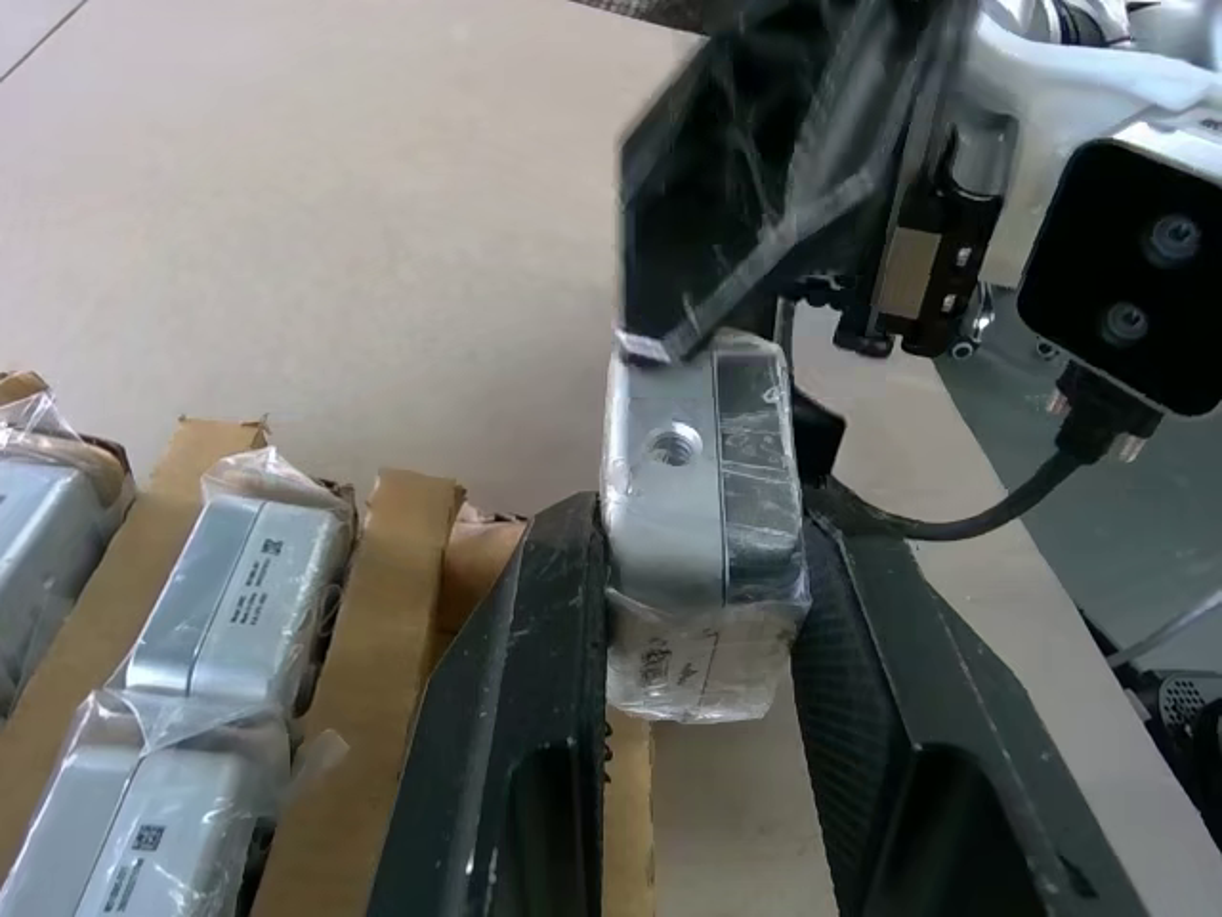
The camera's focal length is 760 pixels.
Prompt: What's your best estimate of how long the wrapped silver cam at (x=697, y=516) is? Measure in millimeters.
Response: about 48 millimeters

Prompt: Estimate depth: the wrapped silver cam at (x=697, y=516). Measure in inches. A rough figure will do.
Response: about 3 inches

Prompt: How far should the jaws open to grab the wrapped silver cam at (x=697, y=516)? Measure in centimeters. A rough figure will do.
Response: about 2 centimeters

